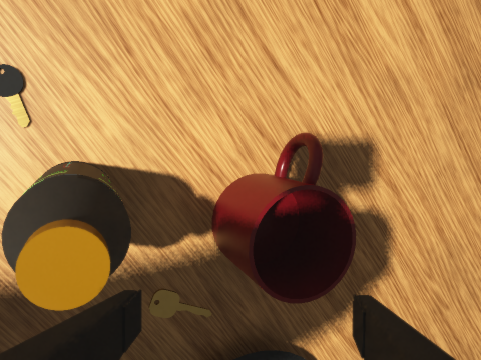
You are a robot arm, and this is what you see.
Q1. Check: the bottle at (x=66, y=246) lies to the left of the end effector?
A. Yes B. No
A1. A

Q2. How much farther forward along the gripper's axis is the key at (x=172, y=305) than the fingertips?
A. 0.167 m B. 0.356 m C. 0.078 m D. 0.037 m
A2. A

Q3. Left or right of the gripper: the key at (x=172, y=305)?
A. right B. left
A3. B

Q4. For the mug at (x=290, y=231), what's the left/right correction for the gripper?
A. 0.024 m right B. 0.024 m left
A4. A

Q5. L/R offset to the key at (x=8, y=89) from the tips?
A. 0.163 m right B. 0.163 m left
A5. B

